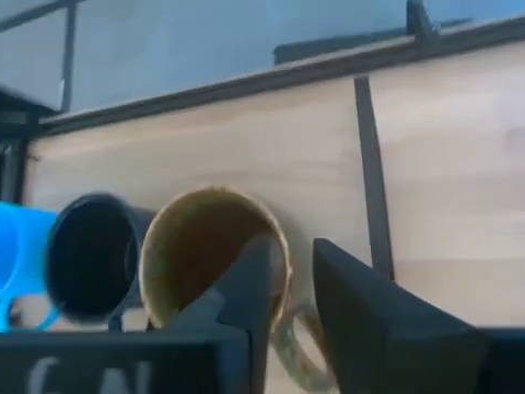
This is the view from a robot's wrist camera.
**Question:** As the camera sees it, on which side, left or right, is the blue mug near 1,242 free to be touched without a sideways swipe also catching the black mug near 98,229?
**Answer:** left

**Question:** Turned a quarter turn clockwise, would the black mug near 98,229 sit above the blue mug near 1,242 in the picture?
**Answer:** no

